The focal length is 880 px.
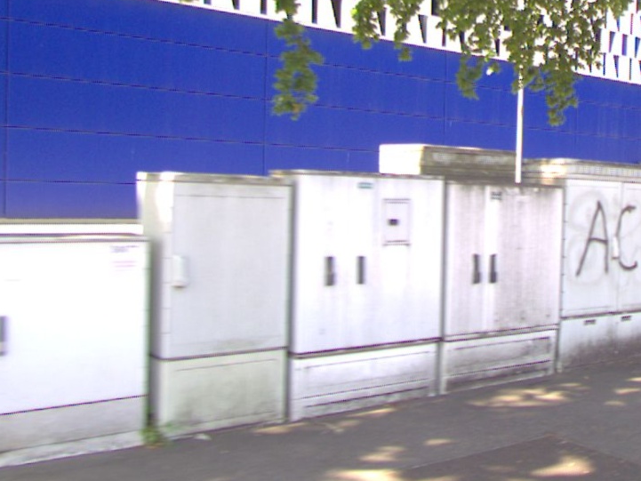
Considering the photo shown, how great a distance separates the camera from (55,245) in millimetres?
4707

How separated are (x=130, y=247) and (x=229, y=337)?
76 cm

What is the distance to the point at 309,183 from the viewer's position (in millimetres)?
5397

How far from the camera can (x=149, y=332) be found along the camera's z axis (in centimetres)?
495

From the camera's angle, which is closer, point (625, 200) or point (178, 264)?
point (178, 264)

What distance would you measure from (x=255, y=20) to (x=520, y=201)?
16.3m

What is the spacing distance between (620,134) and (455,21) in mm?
20241

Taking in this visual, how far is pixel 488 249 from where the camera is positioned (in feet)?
20.3

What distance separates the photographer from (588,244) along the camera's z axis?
22.3ft

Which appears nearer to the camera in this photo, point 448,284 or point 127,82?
point 448,284

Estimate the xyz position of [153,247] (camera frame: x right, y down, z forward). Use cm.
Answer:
(-90, 3, 514)

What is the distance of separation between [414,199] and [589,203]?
1.78m

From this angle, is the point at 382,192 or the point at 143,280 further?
the point at 382,192

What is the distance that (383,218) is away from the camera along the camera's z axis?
18.7 feet

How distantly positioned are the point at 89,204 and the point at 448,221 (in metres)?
14.9

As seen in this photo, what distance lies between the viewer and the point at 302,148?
885 inches

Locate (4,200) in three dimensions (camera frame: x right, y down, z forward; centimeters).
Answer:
(-617, -79, 1897)

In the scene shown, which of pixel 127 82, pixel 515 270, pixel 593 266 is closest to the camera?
pixel 515 270

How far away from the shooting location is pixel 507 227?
6.28 metres

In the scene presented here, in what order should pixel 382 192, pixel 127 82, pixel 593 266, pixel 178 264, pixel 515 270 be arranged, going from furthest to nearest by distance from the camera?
pixel 127 82 > pixel 593 266 > pixel 515 270 > pixel 382 192 > pixel 178 264

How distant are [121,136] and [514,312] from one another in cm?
1504

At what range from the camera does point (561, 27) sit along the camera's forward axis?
13.0 m

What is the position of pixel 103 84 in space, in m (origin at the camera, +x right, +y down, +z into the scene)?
(-4.51, -3.22, 19.82)
